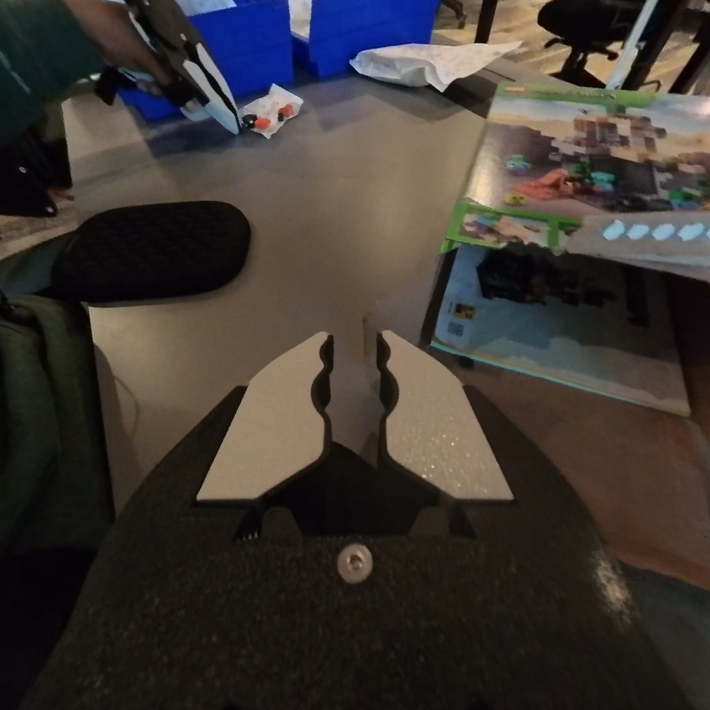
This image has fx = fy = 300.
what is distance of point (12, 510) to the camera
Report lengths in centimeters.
I'd estimate 15.7 cm.
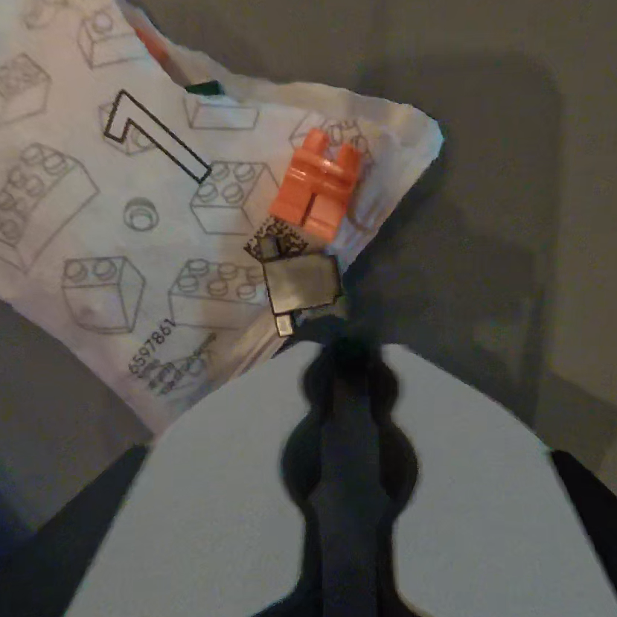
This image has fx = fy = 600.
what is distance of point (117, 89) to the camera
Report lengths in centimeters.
I'd estimate 13.8 cm.
